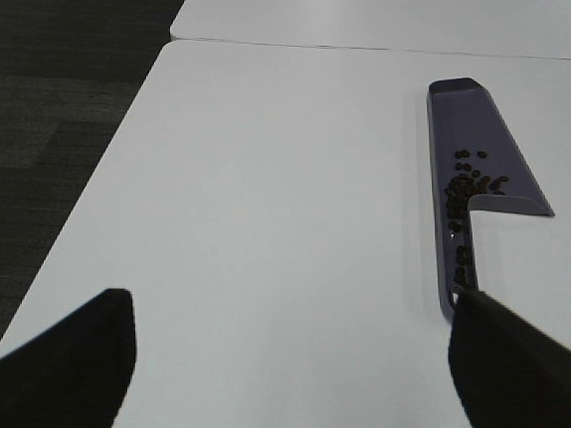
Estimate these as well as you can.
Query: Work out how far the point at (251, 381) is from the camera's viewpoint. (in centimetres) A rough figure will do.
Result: 37 centimetres
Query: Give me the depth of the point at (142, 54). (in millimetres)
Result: 1957 millimetres
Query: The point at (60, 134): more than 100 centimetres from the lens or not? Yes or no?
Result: yes
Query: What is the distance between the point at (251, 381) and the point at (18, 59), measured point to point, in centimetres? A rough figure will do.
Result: 203 centimetres
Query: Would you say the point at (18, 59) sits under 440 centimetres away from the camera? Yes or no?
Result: yes
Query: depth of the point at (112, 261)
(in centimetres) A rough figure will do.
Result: 44 centimetres
